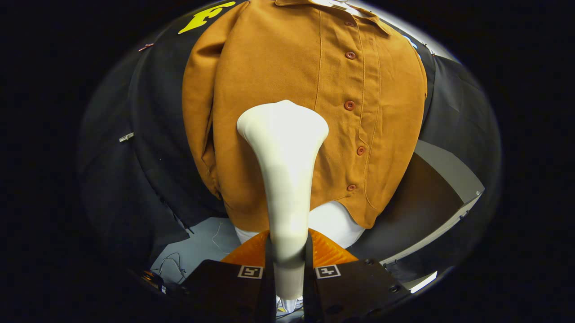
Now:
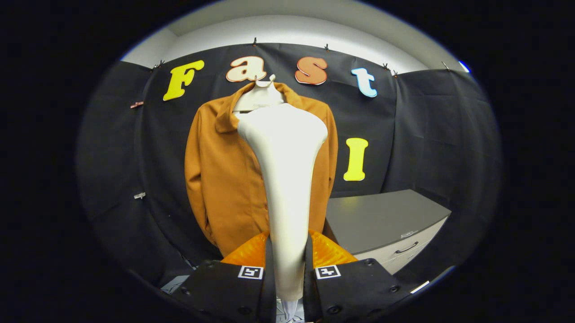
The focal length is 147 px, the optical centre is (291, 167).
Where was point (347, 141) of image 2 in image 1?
hidden
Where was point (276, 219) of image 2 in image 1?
moved
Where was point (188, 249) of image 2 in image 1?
[183, 203]
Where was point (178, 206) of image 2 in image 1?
[172, 146]
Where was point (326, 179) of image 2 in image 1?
[424, 98]
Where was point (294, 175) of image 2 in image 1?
moved
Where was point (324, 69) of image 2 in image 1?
out of view
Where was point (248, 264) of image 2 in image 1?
on the gripper
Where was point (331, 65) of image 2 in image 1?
out of view
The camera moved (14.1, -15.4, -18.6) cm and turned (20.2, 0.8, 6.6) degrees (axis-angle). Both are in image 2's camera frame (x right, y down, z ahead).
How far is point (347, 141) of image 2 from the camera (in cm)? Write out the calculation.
Same point in image 1: hidden, so can't triangulate
Estimated depth ≈ 85.4 cm
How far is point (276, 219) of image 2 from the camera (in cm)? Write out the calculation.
Same point in image 1: it moved, so can't triangulate
Estimated depth ≈ 11.0 cm
